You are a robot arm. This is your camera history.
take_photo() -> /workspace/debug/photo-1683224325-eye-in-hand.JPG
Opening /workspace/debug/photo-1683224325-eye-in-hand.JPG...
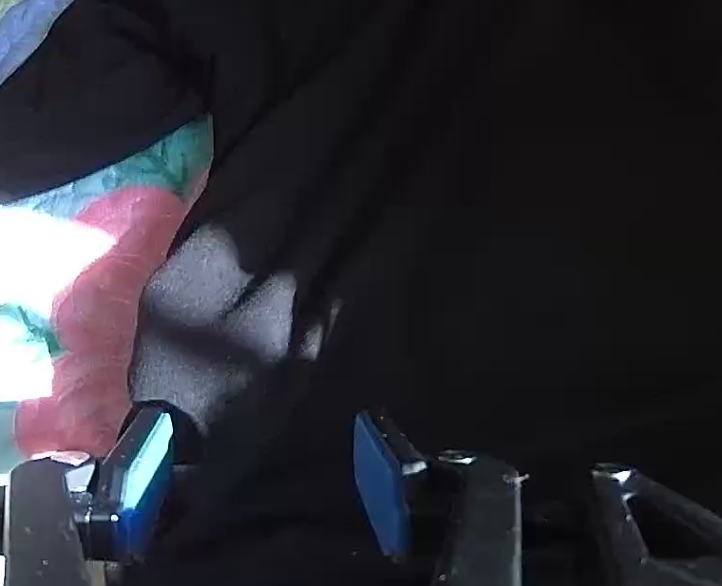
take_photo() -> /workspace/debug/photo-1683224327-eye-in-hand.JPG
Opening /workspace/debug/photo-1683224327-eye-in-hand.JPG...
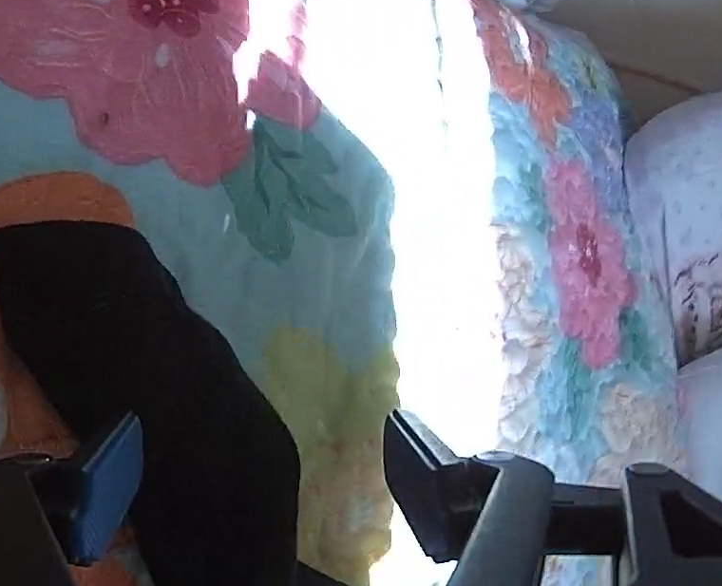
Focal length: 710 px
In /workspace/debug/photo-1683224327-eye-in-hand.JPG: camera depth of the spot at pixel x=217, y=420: 18 cm
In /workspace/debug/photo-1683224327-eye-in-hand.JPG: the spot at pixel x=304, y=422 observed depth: 23 cm
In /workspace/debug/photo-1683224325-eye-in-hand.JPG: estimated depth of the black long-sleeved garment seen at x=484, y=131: 28 cm
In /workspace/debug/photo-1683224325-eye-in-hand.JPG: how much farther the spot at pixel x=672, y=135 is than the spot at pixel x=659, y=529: 20 cm
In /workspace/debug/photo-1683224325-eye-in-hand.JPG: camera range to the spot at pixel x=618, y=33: 32 cm
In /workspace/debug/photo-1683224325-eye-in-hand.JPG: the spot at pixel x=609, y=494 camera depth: 9 cm
